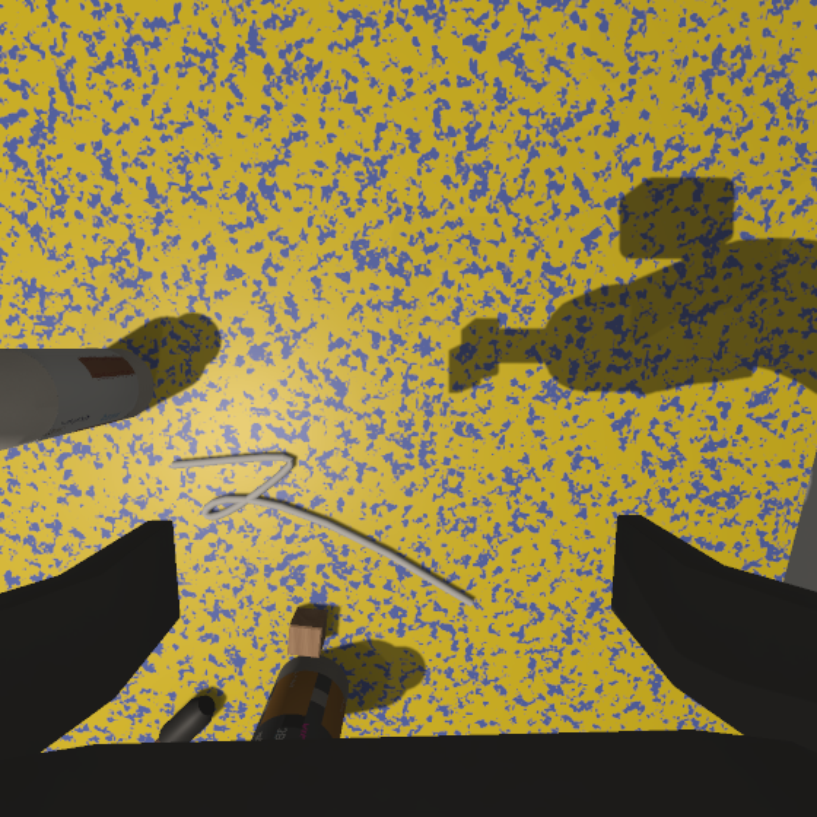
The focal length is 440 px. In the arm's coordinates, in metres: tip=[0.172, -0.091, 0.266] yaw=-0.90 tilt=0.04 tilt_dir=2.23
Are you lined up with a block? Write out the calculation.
Block: at (307, 632)
Spot straight below the gripper: (407, 429)
Offset right in the image ≈ -0.060 m
Offset up in the image ≈ -0.119 m
Image right, in the arm's axes = (cos(yaw), sin(yaw)) = (cos(-0.90), sin(-0.90)) = (0.622, -0.783)
Image up, in the arm's axes = (-sin(yaw), cos(yaw)) = (0.783, 0.622)
Move = offset right * image right + offset up * image up = -0.060 * (0.622, -0.783) + (-0.119) * (0.783, 0.622) = (-0.130, -0.027) m
New position = tip + move = (0.172, -0.091) + (-0.130, -0.027) = (0.042, -0.118) m
Length of the move = sqrt((-0.130)^2 + (-0.027)^2) = 0.133 m
Lined up (within 0.02 m)? 0.133 >= 0.02, so no
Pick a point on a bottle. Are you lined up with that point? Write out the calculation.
Bottle: at (67, 391)
Spot straight below the gripper: (407, 429)
Offset right in the image ≈ -0.153 m
Offset up in the image ≈ 0.029 m
Image right, in the arm's axes = (cos(yaw), sin(yaw)) = (cos(-0.90), sin(-0.90)) = (0.622, -0.783)
Image up, in the arm's axes = (-sin(yaw), cos(yaw)) = (0.783, 0.622)
Move = offset right * image right + offset up * image up = -0.153 * (0.622, -0.783) + 0.029 * (0.783, 0.622) = (-0.072, 0.138) m
New position = tip + move = (0.172, -0.091) + (-0.072, 0.138) = (0.100, 0.047) m
Length of the move = sqrt((-0.072)^2 + 0.138^2) = 0.156 m
Lined up (within 0.02 m)? 0.156 >= 0.02, so no
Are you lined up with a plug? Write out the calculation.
Plug: at (188, 721)
Spot straight below the gripper: (407, 429)
Offset right in the image ≈ -0.136 m
Offset up in the image ≈ -0.182 m
Image right, in the arm's axes = (cos(yaw), sin(yaw)) = (cos(-0.90), sin(-0.90)) = (0.622, -0.783)
Image up, in the arm's axes = (-sin(yaw), cos(yaw)) = (0.783, 0.622)
Move = offset right * image right + offset up * image up = -0.136 * (0.622, -0.783) + (-0.182) * (0.783, 0.622) = (-0.227, -0.007) m
New position = tip + move = (0.172, -0.091) + (-0.227, -0.007) = (-0.055, -0.098) m
Length of the move = sqrt((-0.227)^2 + (-0.007)^2) = 0.227 m
Lined up (within 0.02 m)? 0.227 >= 0.02, so no
